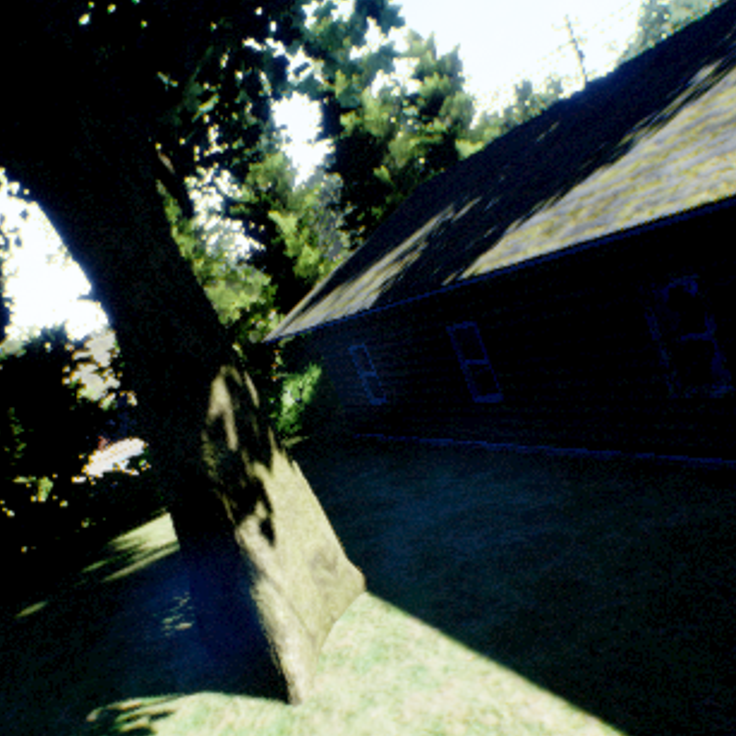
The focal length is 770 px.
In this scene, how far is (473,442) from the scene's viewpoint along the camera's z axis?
52.9ft

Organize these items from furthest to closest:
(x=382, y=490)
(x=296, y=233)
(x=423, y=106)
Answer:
(x=423, y=106)
(x=296, y=233)
(x=382, y=490)

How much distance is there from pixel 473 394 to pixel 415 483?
2086mm

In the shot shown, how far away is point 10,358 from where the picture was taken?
29347 millimetres

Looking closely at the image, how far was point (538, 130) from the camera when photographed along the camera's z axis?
17.2 meters

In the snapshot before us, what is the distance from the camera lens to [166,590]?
1470cm

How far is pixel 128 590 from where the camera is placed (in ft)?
51.7

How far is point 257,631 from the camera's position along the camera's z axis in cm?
920

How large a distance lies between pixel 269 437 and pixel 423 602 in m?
3.01

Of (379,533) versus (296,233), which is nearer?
(379,533)

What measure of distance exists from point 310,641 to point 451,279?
5.84 meters

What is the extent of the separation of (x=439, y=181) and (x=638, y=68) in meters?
7.34

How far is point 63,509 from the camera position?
21859 mm

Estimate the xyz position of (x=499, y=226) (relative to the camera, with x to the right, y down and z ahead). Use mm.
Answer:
(1990, -2119, 12706)

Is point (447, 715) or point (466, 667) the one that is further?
point (466, 667)

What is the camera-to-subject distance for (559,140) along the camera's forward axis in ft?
48.7

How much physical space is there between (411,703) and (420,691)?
0.68ft

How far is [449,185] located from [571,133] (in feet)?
18.0

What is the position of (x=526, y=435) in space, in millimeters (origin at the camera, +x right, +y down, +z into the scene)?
(2837, 1298, 14382)

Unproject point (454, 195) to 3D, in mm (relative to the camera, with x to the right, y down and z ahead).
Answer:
(1832, -3735, 18192)

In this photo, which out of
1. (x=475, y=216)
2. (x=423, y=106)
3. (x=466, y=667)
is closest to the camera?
(x=466, y=667)

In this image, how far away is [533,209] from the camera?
12.1 m

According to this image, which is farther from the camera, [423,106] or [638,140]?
[423,106]
